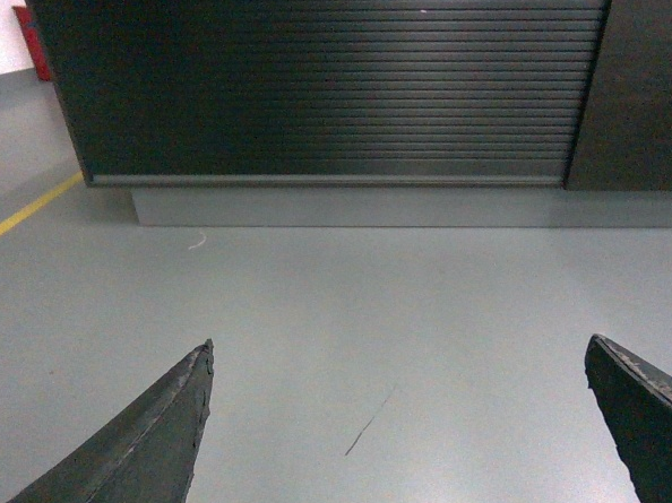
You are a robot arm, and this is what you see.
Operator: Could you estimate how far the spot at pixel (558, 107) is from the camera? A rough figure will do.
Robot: 43 inches
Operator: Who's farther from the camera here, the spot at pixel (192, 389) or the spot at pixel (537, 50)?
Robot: The spot at pixel (537, 50)
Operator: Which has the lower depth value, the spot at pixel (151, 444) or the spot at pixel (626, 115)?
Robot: The spot at pixel (151, 444)
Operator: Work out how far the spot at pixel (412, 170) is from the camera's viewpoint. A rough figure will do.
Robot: 48 inches
